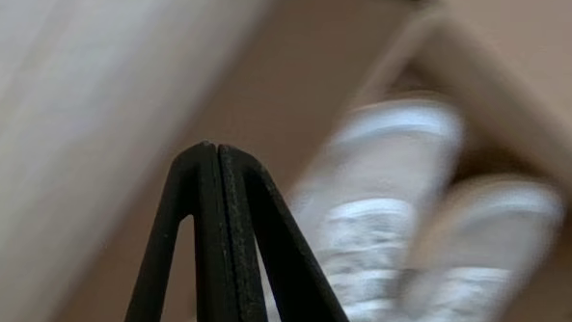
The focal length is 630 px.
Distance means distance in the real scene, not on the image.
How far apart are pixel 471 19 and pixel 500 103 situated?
0.076 metres

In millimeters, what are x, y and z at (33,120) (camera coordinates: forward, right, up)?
(329, -139, 23)

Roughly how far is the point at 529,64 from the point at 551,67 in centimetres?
1.7

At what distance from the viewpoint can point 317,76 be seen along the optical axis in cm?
31.9

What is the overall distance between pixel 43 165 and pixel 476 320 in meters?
0.323

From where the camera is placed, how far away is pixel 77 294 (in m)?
0.377

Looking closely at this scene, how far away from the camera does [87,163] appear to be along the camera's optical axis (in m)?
0.353

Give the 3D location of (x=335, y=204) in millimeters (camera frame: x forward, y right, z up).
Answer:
(387, 27, -26)

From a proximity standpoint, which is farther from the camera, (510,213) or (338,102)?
(510,213)

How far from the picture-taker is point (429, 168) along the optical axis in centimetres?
42.3

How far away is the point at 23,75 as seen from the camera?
0.318 meters

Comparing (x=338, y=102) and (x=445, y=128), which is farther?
(x=445, y=128)

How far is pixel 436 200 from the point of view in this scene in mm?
461

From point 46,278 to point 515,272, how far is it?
0.332 meters

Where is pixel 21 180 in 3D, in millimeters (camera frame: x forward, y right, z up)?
(337, -150, -11)

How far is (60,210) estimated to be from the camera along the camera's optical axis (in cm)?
35.6

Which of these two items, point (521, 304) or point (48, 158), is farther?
point (521, 304)

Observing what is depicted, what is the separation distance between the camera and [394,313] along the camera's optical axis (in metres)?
0.451

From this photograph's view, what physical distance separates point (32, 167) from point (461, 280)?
301 millimetres

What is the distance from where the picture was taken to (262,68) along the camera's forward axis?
1.157 ft

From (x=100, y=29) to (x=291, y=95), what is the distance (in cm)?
10.9
